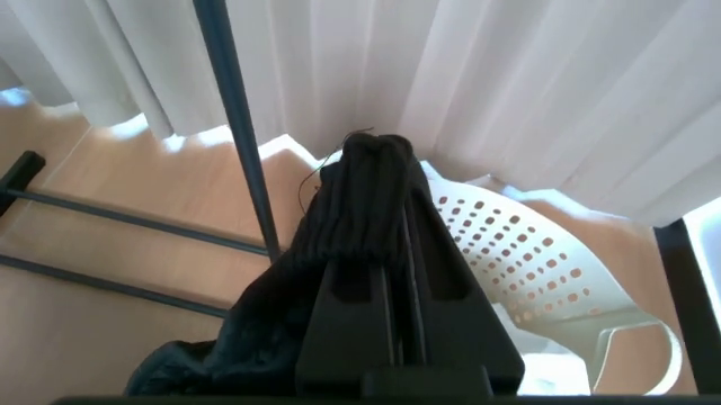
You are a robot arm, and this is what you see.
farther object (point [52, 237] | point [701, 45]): point [52, 237]
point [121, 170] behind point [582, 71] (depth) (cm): 31.1
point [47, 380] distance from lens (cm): 72.6
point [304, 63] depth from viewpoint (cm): 78.9
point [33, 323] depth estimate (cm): 77.9
